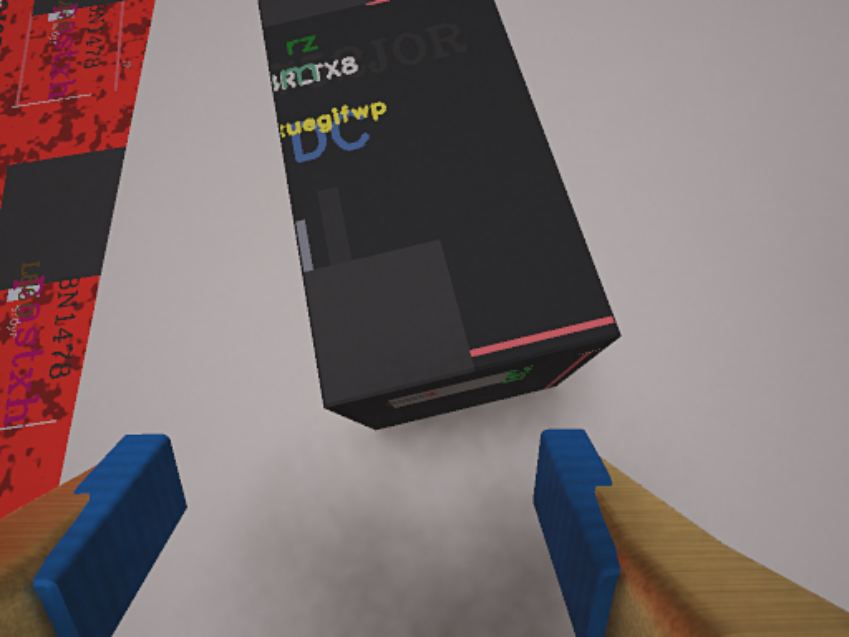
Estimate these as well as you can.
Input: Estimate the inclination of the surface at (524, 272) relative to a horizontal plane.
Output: 0°
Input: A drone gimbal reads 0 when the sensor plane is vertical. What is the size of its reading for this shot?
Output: 72°
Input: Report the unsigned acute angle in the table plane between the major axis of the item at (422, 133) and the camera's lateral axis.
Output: 77°
